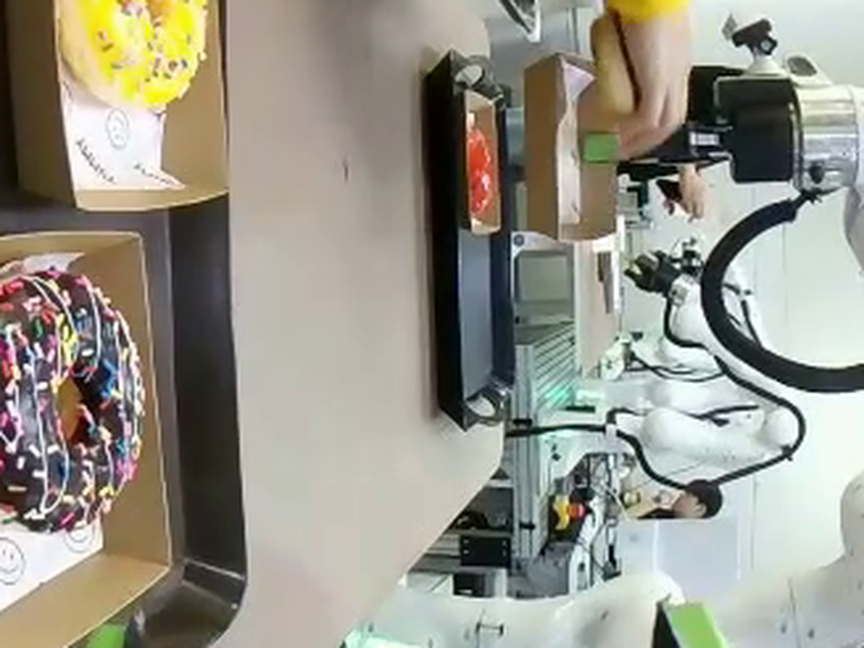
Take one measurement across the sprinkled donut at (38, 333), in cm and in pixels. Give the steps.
True span ~ 8.9 cm
Opposite edges: (40, 272), (40, 530)
Span in the image = 530 - 272 = 258 px
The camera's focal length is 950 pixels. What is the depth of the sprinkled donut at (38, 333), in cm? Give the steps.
Distance from the camera = focal length * true span / span in the image = 950 * 8.9 / 258 = 32.8 cm
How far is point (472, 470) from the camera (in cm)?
108.4
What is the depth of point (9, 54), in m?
0.332
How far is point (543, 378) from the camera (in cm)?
272.8
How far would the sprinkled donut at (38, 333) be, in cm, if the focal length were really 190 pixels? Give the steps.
Distance from the camera = focal length * true span / span in the image = 190 * 8.9 / 258 = 6.6 cm
